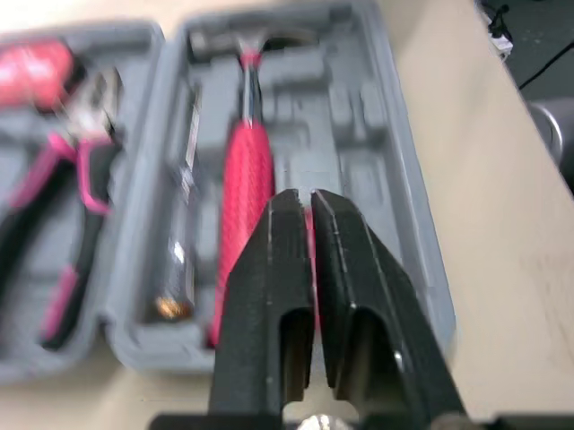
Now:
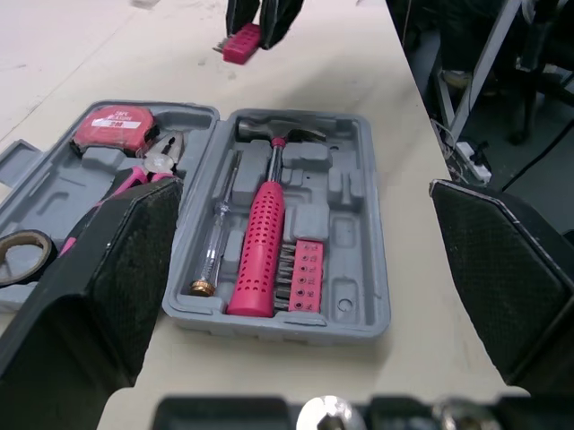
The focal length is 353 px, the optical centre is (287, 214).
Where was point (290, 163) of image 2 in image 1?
[271, 87]
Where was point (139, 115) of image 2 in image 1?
[51, 53]
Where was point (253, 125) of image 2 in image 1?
[210, 37]
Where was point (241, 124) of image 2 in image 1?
[194, 38]
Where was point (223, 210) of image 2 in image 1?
[186, 179]
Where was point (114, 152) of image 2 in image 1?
[23, 117]
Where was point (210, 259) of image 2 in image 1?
[176, 257]
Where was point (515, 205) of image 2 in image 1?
on the gripper
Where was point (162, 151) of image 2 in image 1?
[91, 103]
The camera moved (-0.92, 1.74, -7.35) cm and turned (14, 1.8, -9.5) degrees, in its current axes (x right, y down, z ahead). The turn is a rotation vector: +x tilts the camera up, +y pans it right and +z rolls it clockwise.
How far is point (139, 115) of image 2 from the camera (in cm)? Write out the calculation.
Match in image 1: (51, 53)
Lens distortion: small
Corrected for the turn = (51, 53) rotated by (-14, -1.8, 9.5) degrees = (77, 112)
Shift in x = 77 − 139 = -62 px
Pixels from centre = 77 − 287 = -210 px
Depth = (focal length × move right − pixels from centre × move ahead) / shift = (353 × (-0.92) − (-210) × (-7.35)) / (-62) = (-324.76 − 1543.5) / (-62) = -1868.26 / (-62) = 30.1 cm
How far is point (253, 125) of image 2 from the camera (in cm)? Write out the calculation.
Match in image 1: (210, 37)
Lens distortion: small
Corrected for the turn = (210, 37) rotated by (-14, -1.8, 9.5) degrees = (227, 124)
Shift in x = 227 − 253 = -26 px
Pixels from centre = 227 − 287 = -60 px
Depth = (focal length × move right − pixels from centre × move ahead) / shift = (353 × (-0.92) − (-60) × (-7.35)) / (-26) = (-324.76 − 441) / (-26) = -765.76 / (-26) = 29.5 cm
